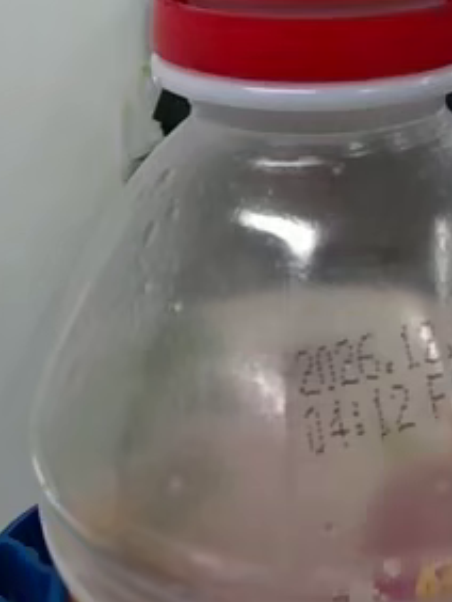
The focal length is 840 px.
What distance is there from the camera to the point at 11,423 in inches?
69.72

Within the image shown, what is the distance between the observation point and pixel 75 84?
66.36 inches

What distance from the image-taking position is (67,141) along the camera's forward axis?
1.701 metres

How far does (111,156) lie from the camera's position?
1.799 m

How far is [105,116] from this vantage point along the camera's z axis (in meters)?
1.759

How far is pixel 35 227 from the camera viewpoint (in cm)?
169.9

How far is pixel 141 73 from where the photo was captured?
71.08 inches
